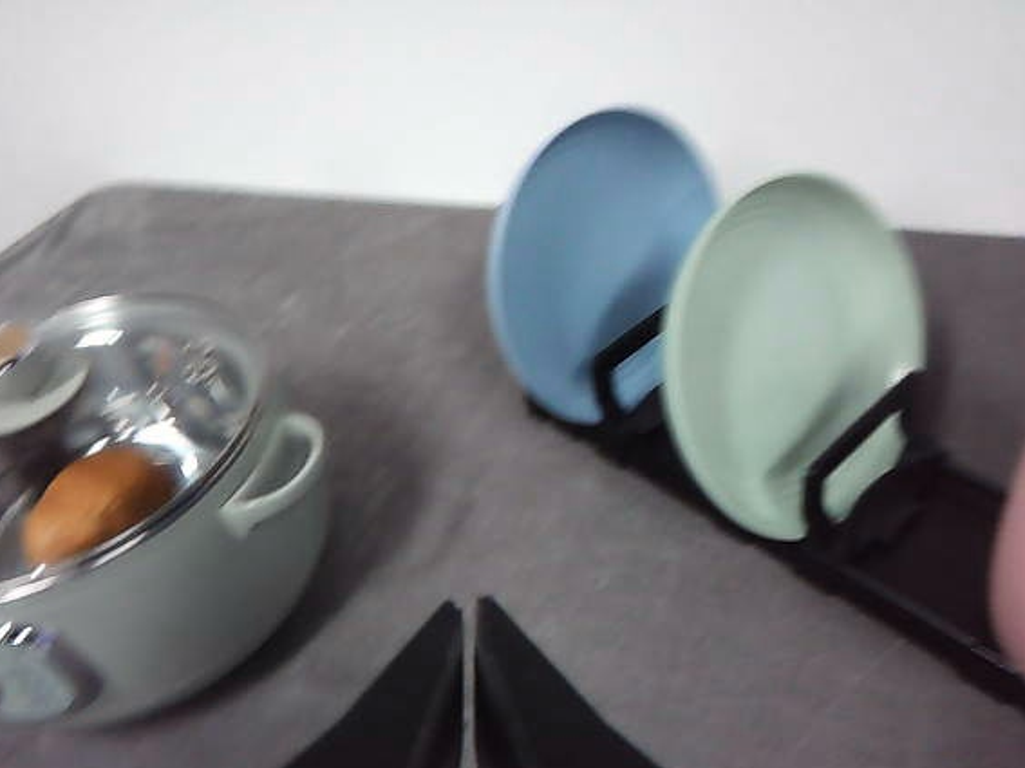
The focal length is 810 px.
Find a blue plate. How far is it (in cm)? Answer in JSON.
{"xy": [597, 226], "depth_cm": 53.9}
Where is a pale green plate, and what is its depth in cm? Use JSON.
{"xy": [794, 324], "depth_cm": 47.3}
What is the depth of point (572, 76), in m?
0.719
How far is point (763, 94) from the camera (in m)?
0.661
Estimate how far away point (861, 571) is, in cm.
44.1
